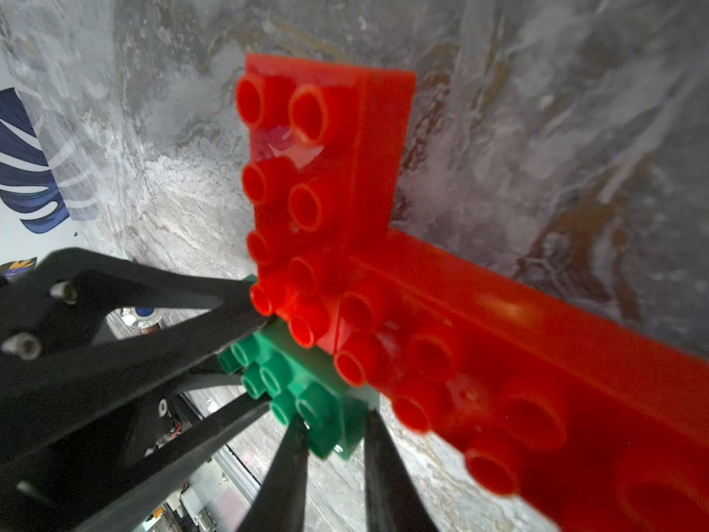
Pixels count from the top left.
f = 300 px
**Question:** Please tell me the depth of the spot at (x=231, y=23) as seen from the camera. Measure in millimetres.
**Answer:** 106 millimetres

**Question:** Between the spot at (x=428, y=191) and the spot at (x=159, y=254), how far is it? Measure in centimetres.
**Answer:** 23.1 centimetres

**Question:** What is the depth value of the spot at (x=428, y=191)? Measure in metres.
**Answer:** 0.088 metres

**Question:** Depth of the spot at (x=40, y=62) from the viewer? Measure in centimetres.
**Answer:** 24.7 centimetres

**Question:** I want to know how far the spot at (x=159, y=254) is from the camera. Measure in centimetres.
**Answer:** 23.3 centimetres

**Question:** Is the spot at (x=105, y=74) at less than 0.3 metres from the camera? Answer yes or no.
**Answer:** yes

